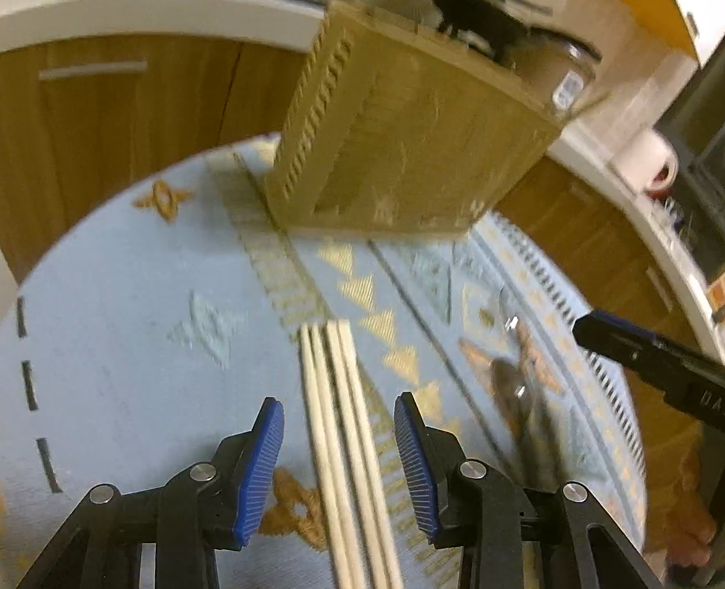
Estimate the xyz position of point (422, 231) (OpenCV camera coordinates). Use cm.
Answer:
(4.8, -5.1, 27.4)

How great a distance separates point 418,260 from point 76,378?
24.1 cm

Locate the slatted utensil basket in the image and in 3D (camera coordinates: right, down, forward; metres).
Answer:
(416, 132), at (0.031, -0.093, 0.182)

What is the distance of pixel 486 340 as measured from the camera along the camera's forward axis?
0.253 meters

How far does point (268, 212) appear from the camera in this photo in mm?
232

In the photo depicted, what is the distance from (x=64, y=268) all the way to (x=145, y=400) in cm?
9.6

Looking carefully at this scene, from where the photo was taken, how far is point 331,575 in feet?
0.400

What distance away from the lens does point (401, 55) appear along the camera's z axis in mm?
135

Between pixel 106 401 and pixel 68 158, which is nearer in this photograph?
pixel 106 401

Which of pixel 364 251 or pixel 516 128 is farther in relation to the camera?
pixel 364 251

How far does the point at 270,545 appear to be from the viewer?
12.1cm

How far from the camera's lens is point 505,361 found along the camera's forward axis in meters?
0.250

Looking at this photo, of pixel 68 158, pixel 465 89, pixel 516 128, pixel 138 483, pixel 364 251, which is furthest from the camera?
pixel 68 158

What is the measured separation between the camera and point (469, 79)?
0.505 ft

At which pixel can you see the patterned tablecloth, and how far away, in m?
(144,341), 0.148 m

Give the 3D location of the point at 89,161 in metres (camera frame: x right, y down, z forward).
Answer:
(-0.357, -0.188, 0.335)

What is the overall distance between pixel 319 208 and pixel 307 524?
18.1 centimetres

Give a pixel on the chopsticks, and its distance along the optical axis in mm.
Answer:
[351, 455], 160 mm

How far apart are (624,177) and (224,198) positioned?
1225mm

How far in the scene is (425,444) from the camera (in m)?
0.086
